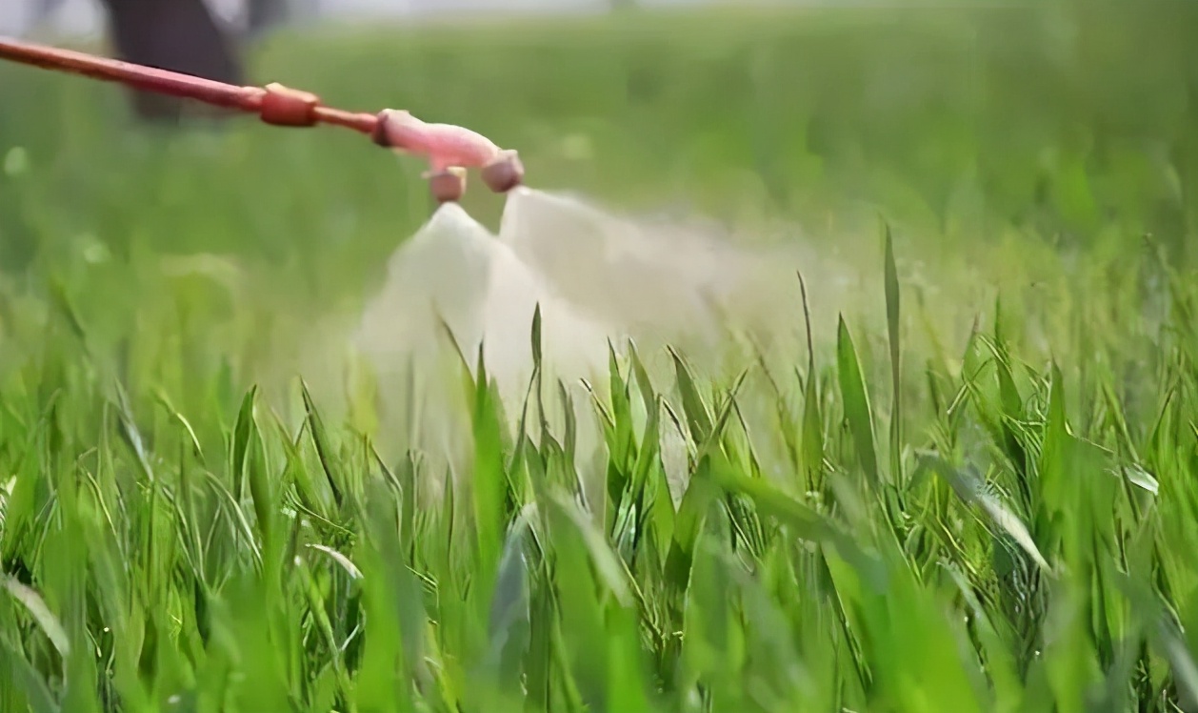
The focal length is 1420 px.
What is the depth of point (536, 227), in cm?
82.0
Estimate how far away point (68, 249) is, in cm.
86.8
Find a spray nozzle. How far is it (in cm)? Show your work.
Position in the image: (449, 153)
Endpoints: (375, 125), (521, 182)
Size in the image = √((521 - 375)² + (182 - 125)²) = 157 px
Actual size ≈ 9.0 cm
Depth = focal length · actual size / size in the image = 1420 · 9.0 / 157 = 81.4 cm
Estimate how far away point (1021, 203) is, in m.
0.85
